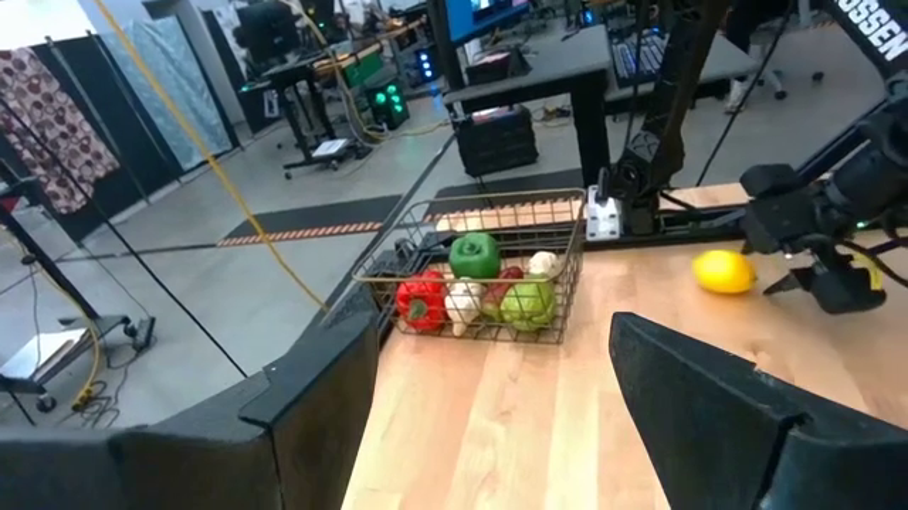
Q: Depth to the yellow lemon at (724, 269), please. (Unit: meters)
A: 0.564 meters
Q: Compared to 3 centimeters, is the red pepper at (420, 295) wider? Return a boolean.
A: true
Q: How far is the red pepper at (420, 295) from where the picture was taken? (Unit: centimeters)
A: 64.3 centimeters
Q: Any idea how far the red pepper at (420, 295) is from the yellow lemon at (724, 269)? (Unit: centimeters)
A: 39.1 centimeters
